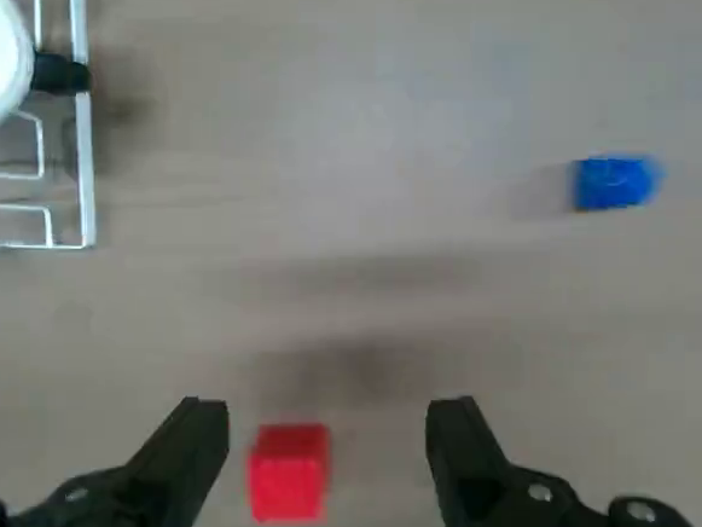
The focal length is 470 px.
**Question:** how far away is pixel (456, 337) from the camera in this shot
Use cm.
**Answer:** 34.9 cm, roughly.

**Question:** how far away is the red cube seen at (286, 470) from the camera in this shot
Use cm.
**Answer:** 31.0 cm, roughly.

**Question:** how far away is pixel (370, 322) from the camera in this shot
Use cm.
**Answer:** 35.1 cm, roughly.

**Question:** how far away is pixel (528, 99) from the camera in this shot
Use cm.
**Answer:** 32.1 cm, roughly.

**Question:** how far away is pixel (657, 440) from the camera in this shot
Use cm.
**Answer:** 35.1 cm, roughly.

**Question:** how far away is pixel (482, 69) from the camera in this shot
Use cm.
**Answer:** 32.0 cm, roughly.

